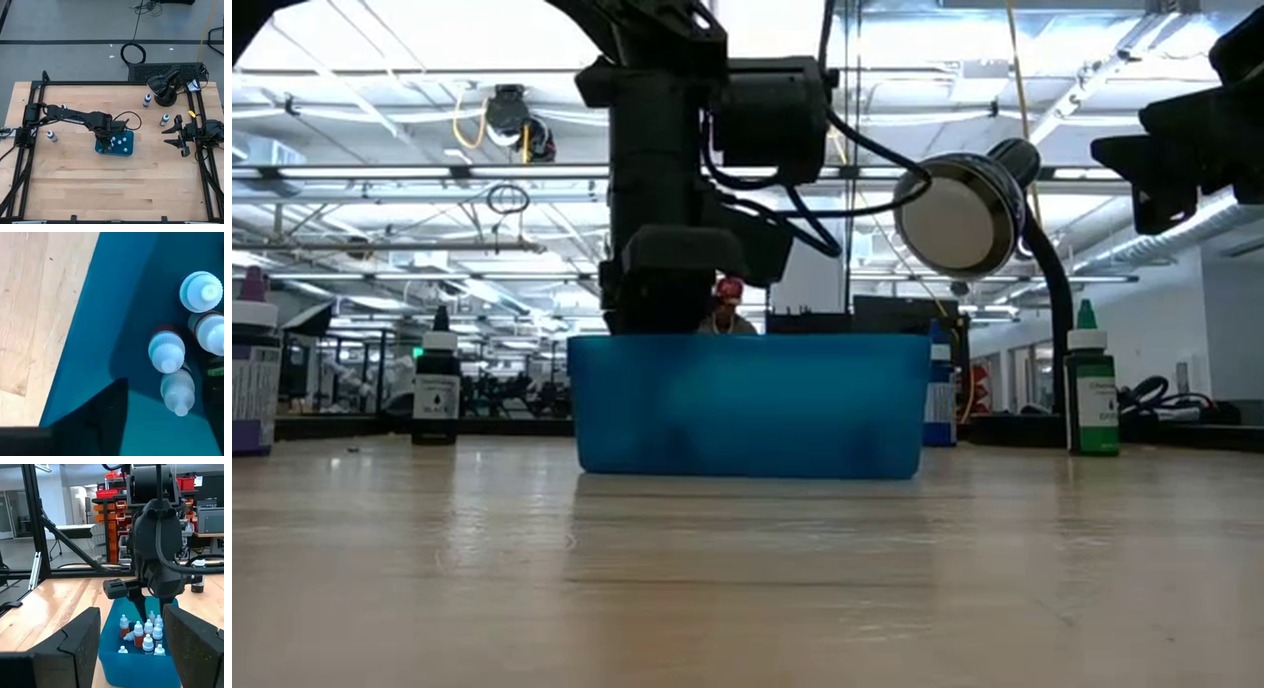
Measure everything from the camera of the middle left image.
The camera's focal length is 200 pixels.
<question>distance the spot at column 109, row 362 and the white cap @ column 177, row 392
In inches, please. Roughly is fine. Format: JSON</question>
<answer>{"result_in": 2}</answer>
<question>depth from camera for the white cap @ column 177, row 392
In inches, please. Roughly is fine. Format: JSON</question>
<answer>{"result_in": 4}</answer>
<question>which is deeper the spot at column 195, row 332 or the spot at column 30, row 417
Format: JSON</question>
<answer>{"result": "spot at column 30, row 417"}</answer>
